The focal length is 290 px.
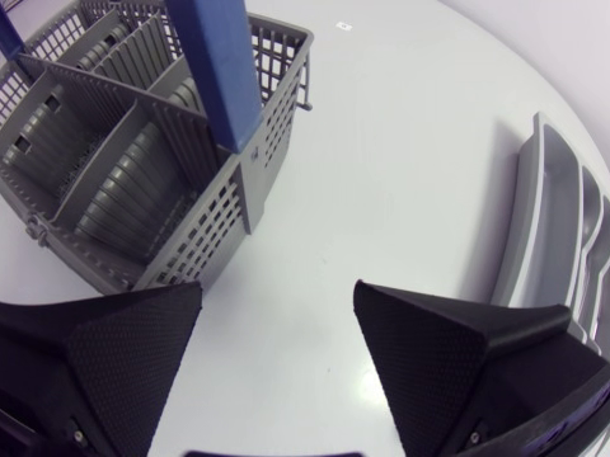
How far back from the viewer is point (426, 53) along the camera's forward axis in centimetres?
30.7

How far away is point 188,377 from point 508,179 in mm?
363

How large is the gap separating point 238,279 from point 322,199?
0.292 ft

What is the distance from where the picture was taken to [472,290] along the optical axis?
222 millimetres

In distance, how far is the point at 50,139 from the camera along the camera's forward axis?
161 mm

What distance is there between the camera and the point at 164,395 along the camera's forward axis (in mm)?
72

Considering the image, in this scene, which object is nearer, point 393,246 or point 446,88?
point 393,246

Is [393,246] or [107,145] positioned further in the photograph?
[393,246]

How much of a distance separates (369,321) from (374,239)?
13.0cm

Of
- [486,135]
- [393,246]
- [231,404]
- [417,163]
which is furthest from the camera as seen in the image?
[486,135]

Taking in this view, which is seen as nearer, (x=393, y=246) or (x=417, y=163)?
(x=393, y=246)

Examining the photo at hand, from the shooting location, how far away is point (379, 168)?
243mm

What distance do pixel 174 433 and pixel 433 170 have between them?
1.030 ft

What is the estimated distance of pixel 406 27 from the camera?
1.054 feet

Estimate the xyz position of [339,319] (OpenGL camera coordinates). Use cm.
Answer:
(2.6, -6.6, -20.3)

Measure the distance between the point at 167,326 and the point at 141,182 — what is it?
10.6 cm

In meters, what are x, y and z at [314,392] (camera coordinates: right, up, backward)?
(0.009, -0.119, -0.185)

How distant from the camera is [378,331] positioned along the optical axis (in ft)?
0.304

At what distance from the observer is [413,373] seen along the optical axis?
2.73 inches

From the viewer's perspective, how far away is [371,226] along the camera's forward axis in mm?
226

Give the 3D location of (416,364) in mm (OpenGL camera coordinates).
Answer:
(31, -37, -69)

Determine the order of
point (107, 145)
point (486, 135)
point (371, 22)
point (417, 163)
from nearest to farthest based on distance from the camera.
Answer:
point (107, 145)
point (417, 163)
point (486, 135)
point (371, 22)

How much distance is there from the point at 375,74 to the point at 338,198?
0.161m
